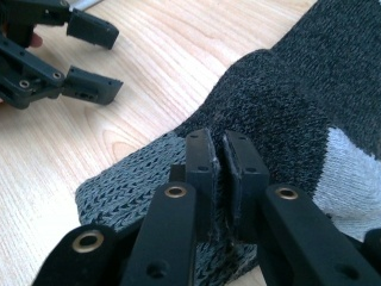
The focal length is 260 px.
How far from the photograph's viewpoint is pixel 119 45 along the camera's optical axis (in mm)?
247

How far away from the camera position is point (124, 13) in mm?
270

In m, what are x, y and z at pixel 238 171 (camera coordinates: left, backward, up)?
(-0.015, -0.081, -0.009)

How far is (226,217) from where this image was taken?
0.318 ft

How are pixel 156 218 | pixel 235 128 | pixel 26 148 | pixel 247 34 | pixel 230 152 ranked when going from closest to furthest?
pixel 156 218 < pixel 230 152 < pixel 235 128 < pixel 26 148 < pixel 247 34

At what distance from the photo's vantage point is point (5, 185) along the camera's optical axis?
0.189 meters

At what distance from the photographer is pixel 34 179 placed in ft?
0.619

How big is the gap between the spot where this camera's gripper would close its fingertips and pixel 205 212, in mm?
36

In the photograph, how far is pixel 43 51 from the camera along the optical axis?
25.3cm

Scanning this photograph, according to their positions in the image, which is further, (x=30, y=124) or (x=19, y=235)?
(x=30, y=124)

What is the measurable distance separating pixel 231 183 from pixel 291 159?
0.220ft

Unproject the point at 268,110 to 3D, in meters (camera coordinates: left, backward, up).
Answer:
(-0.048, -0.156, 0.020)

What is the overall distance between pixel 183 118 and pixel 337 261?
16.1 centimetres

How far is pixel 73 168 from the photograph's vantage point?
0.622 ft

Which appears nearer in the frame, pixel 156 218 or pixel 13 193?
pixel 156 218

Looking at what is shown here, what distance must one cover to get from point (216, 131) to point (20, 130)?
0.543 ft

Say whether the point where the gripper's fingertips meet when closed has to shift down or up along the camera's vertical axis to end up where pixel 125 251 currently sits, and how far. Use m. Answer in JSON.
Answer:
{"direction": "down", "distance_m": 0.020}

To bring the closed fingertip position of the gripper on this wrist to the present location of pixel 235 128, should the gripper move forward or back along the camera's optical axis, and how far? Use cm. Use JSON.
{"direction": "forward", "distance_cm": 3.6}

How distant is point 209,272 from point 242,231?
1.20 inches

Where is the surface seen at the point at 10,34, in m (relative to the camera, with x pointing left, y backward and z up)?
(0.137, -0.197, 0.083)

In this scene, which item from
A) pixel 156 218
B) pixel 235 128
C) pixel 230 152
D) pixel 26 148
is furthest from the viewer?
pixel 26 148

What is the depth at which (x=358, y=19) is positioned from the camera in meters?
0.207

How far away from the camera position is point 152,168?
14.3 cm

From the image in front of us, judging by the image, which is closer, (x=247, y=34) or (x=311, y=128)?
(x=311, y=128)

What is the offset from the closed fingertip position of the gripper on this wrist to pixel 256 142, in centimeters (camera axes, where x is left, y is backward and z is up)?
(-2.7, -3.6, 0.7)

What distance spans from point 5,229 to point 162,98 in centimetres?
14.3

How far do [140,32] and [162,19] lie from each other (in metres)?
0.027
